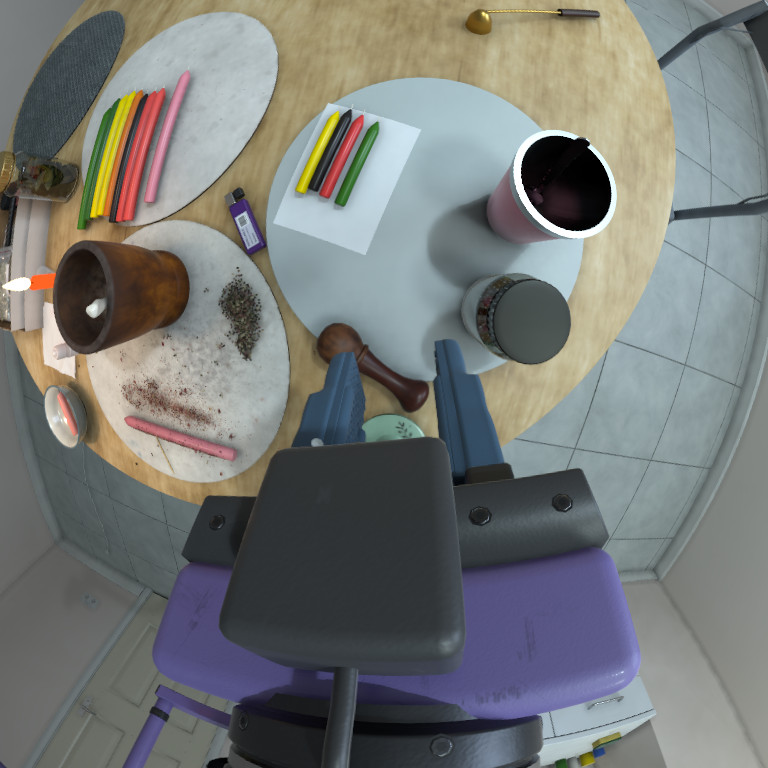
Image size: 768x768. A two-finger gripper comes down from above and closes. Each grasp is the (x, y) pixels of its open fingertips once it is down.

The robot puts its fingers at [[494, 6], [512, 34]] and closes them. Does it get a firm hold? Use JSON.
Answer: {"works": true}

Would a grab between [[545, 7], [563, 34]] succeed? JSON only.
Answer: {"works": false, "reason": "off_balance"}

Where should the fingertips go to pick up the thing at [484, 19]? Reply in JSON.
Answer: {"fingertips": [[465, 13], [499, 29]]}

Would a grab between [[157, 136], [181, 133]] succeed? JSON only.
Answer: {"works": true}

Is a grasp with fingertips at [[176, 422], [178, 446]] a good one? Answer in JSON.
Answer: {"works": true}

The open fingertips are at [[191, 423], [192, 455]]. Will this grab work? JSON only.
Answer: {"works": true}

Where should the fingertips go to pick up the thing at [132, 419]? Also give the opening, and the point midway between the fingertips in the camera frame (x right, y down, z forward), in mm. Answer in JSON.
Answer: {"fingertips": [[180, 420], [184, 451]], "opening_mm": 47, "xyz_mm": [-266, 69, 398]}

